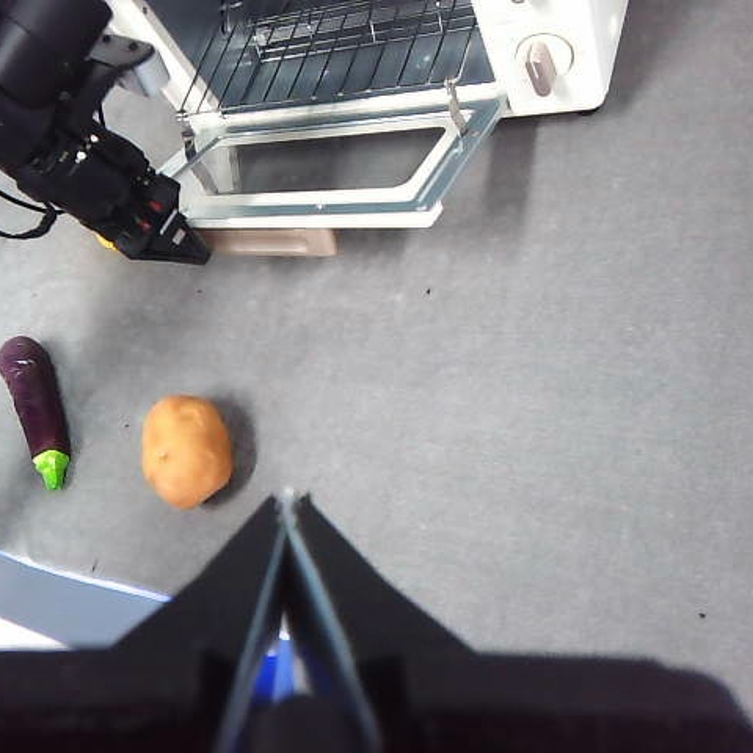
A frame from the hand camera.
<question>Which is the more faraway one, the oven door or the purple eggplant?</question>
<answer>the purple eggplant</answer>
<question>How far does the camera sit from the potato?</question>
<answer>49.3cm</answer>
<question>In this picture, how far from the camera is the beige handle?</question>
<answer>56.7cm</answer>
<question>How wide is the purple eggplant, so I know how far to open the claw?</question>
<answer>3.9cm</answer>
